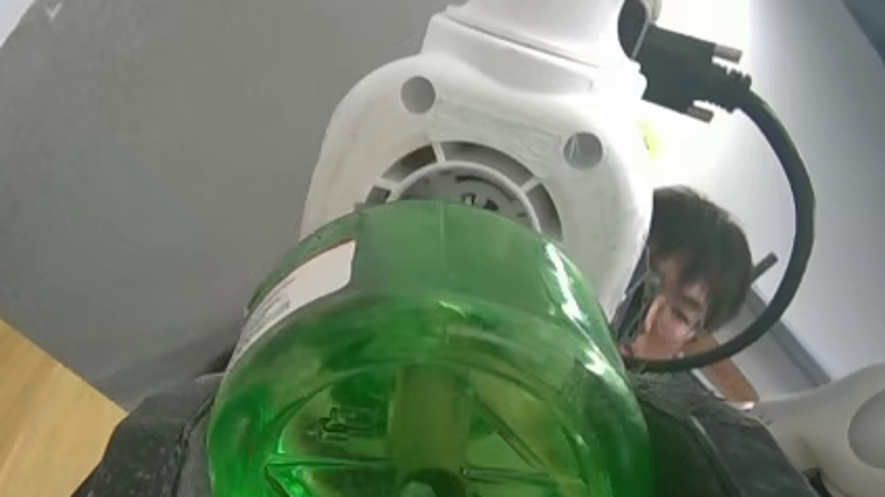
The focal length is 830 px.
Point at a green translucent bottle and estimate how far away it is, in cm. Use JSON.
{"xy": [428, 443], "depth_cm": 8.1}
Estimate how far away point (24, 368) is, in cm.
59.0
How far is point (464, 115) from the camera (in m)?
0.14
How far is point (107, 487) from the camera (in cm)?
7.1
